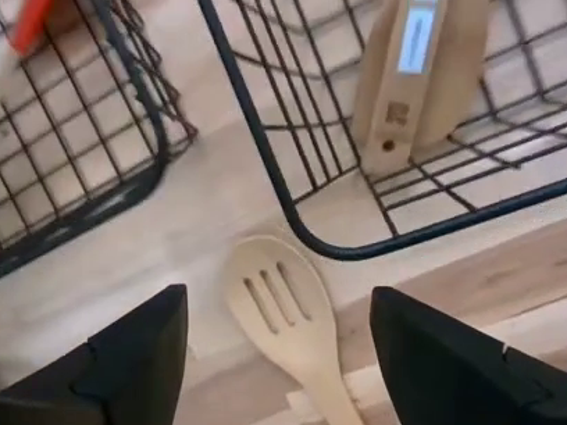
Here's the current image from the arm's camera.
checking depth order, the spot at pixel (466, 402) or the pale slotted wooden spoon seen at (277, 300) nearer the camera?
The spot at pixel (466, 402).
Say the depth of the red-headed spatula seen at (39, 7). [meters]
About 0.253 meters.
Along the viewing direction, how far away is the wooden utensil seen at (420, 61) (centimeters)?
About 24.0 centimeters.
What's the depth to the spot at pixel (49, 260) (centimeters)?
About 30.9 centimeters.
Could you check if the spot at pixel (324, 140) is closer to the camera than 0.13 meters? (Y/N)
N.
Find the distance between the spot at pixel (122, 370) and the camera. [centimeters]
About 6.2 centimeters.
